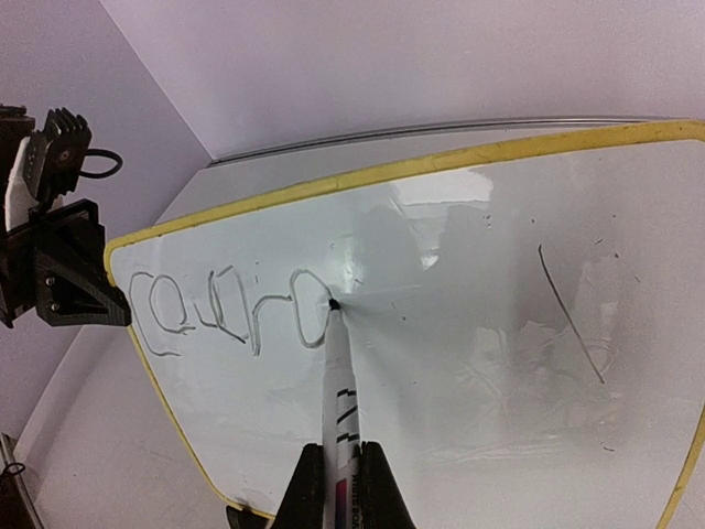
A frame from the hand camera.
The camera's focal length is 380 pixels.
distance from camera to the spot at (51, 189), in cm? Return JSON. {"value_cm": 18.2}
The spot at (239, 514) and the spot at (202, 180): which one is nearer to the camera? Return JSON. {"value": "spot at (239, 514)"}
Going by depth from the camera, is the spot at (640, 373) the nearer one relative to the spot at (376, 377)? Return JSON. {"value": true}
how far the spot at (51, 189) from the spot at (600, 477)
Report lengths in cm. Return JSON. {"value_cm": 32.9}
